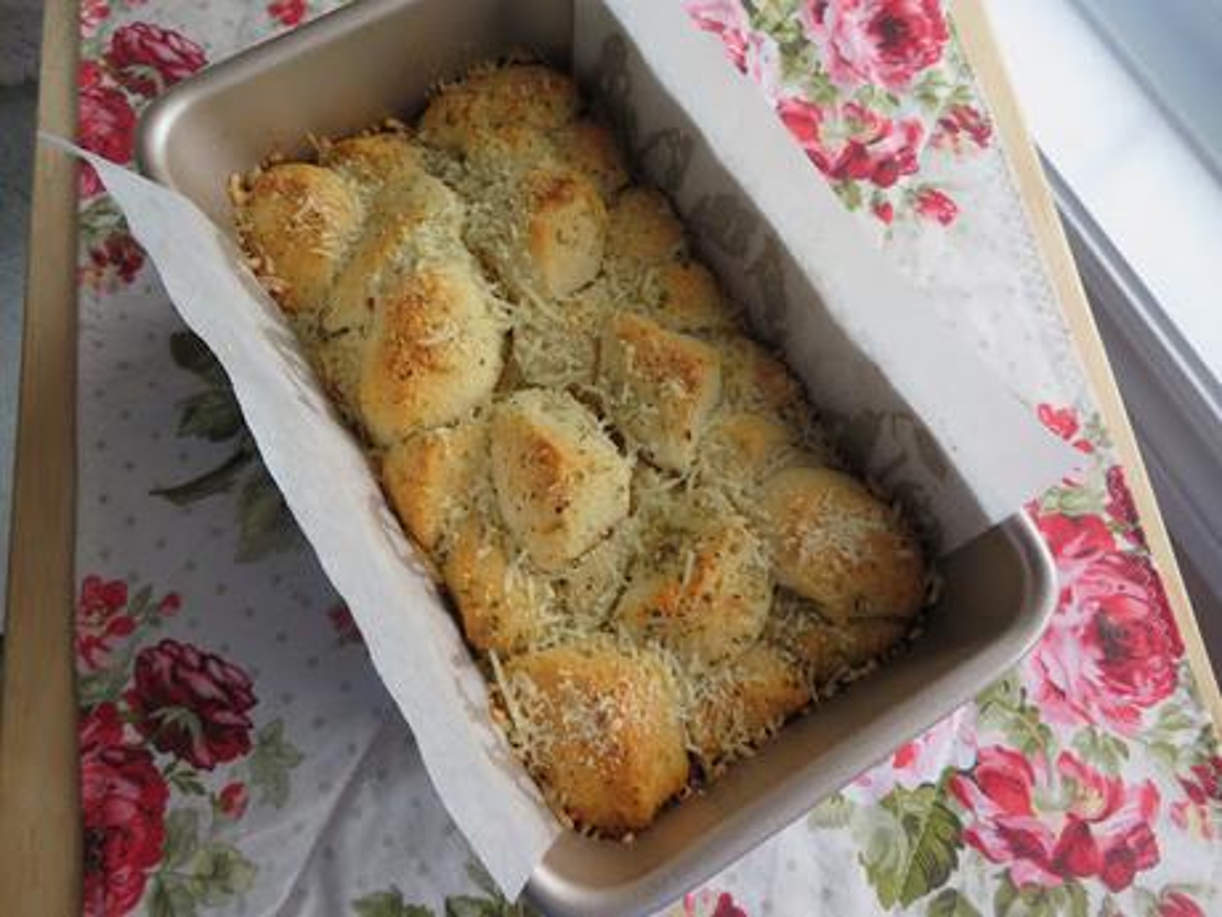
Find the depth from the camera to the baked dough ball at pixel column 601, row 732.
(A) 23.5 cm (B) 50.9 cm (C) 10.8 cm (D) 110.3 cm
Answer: (B)
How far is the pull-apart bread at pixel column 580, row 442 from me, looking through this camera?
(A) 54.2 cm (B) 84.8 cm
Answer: (A)
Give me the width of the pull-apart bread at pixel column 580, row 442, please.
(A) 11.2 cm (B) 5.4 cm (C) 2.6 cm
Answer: (A)
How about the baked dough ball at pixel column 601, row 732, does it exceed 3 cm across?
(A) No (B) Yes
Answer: (B)
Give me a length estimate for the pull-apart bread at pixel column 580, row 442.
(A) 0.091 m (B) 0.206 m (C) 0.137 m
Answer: (B)
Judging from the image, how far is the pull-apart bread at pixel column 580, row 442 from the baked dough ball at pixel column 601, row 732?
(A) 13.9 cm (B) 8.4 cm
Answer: (B)
